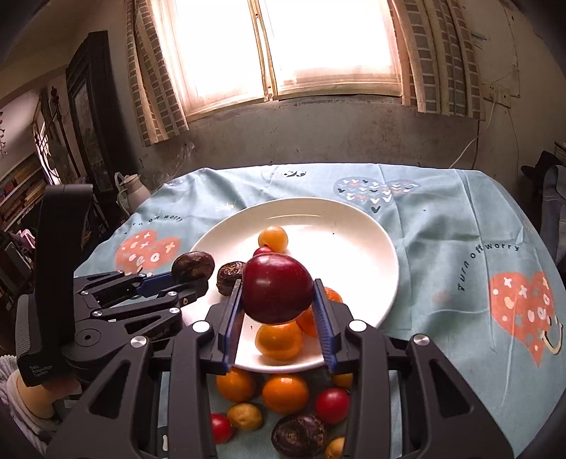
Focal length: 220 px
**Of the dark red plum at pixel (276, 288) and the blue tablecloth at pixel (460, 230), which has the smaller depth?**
The dark red plum.

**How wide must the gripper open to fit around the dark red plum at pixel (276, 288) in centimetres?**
3.7 cm.

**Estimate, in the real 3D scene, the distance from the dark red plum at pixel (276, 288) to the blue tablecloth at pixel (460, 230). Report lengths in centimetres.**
29.4 cm.

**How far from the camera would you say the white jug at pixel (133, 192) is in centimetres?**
83.0 cm.

